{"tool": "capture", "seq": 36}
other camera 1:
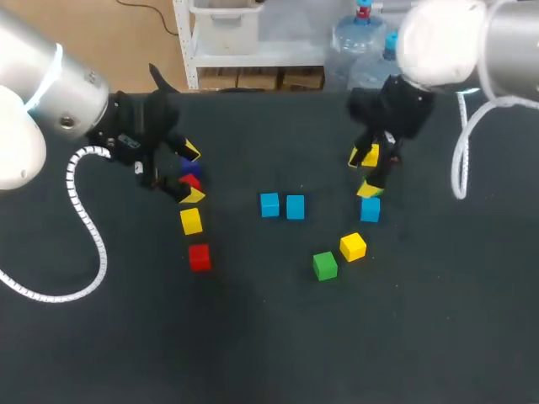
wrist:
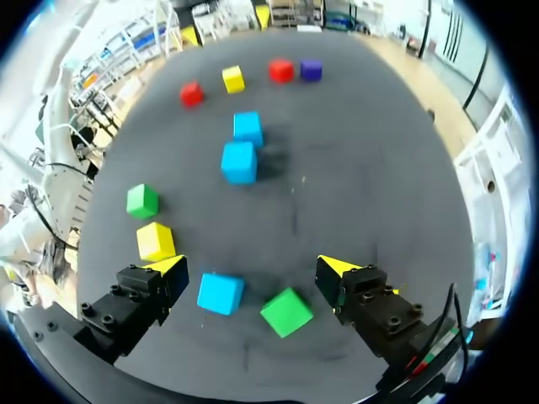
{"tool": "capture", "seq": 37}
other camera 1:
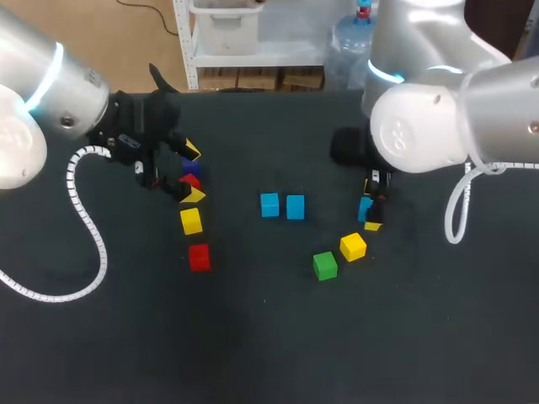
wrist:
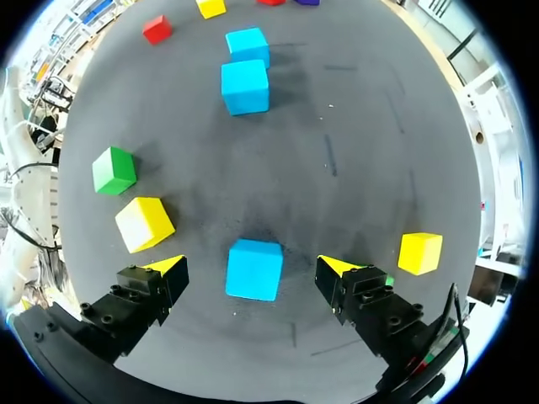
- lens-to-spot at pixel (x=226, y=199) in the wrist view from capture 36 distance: 190 mm
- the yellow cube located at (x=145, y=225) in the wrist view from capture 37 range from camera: 98 mm
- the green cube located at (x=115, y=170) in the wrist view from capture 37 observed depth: 106 mm
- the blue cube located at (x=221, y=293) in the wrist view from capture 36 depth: 126 mm
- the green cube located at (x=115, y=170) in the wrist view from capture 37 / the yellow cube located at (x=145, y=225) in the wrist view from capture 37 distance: 56 mm
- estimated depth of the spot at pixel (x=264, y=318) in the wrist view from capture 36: 137 mm
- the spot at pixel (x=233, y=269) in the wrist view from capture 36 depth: 161 mm
